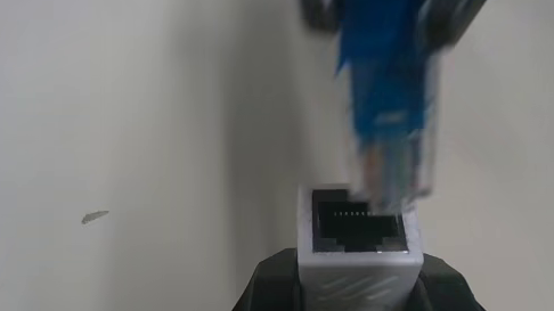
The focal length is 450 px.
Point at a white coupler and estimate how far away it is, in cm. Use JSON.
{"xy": [357, 255], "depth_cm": 7.3}
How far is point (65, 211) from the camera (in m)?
0.116
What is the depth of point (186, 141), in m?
0.129
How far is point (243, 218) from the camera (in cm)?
11.7
